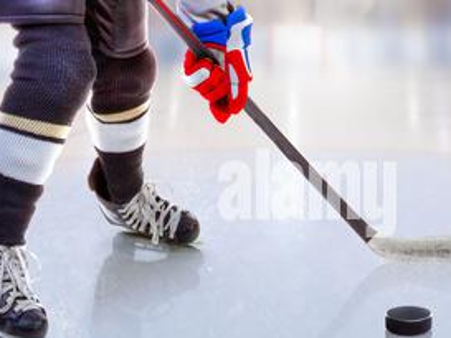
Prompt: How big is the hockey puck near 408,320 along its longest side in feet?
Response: 0.3 ft

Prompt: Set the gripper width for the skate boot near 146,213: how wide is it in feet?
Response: 0.3 ft

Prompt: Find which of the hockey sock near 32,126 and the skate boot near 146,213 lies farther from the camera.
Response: the skate boot

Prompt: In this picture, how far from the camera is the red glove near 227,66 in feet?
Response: 9.2 ft

